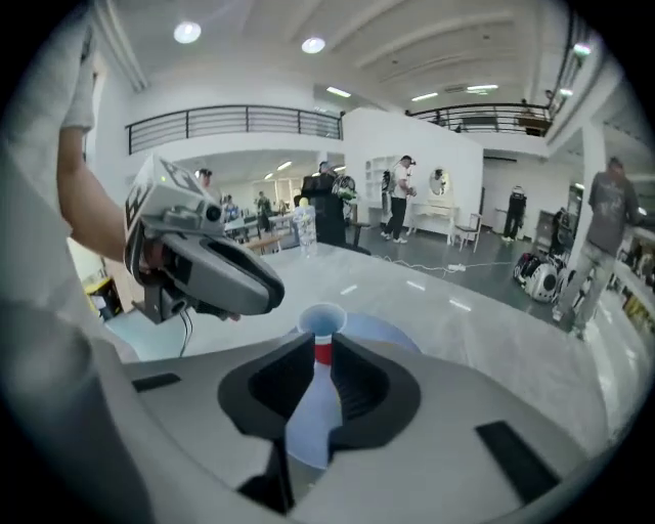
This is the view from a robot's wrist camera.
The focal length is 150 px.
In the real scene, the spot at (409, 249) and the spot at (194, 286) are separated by 297 centimetres, point to point.
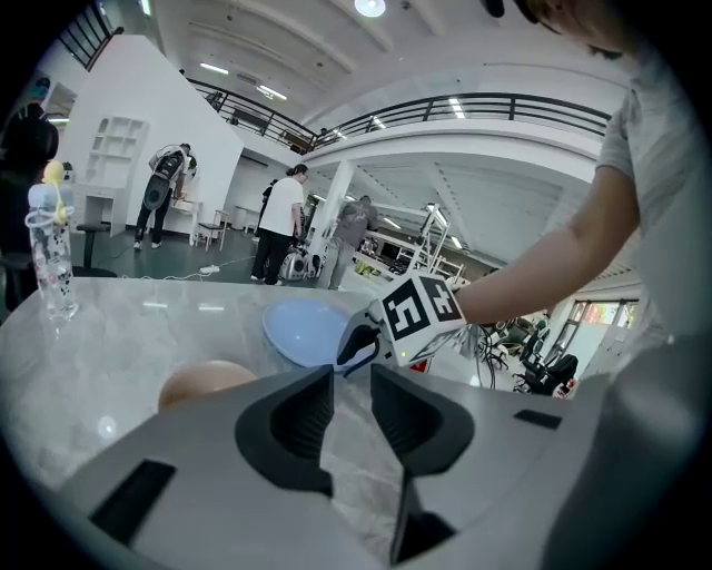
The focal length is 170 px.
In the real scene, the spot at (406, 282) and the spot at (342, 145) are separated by 377 centimetres, point to point.
